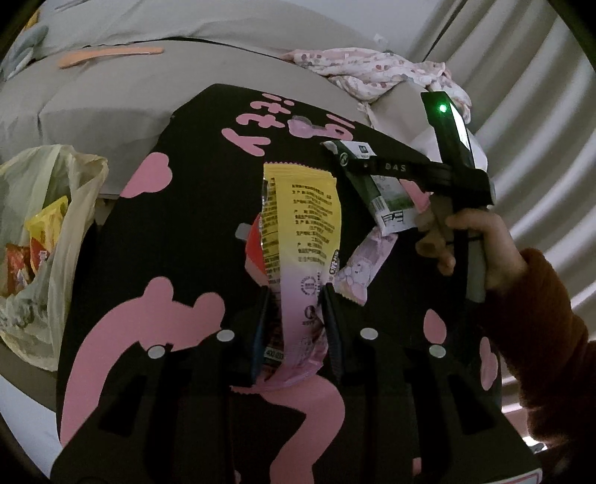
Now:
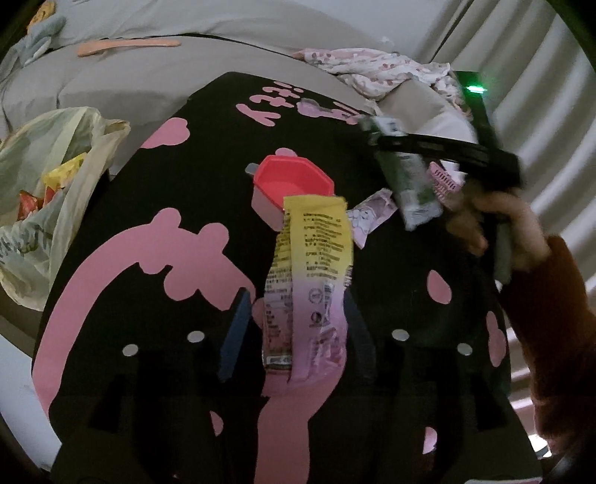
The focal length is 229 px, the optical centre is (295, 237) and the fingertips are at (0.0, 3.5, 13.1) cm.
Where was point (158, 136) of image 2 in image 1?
[138, 180]
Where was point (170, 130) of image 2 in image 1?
[150, 172]
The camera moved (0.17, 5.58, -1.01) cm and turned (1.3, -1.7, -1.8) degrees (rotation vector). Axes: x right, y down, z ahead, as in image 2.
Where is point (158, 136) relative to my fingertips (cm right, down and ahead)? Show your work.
Same point in image 1: (138, 180)
Lens distortion: too large to triangulate
Depth by eye ≈ 21.0 cm
Right of the camera ≈ -15.8 cm
Down from the camera ≈ -11.6 cm
Offset = (right, down, depth) - fingertips = (-15.8, -11.6, 21.0) - (0.0, 3.5, 13.1) = (-15.8, -15.1, 7.9) cm
Between the fingers? no
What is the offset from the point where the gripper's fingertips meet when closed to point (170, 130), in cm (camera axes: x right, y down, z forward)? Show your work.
Same point in image 1: (150, 172)
Lens distortion: too large to triangulate
Depth by eye ≈ 22.2 cm
Right of the camera ≈ -15.1 cm
Down from the camera ≈ -12.8 cm
Offset = (right, down, depth) - fingertips = (-15.1, -12.8, 22.2) - (0.0, 3.5, 13.1) = (-15.1, -16.3, 9.1) cm
Between the fingers? no
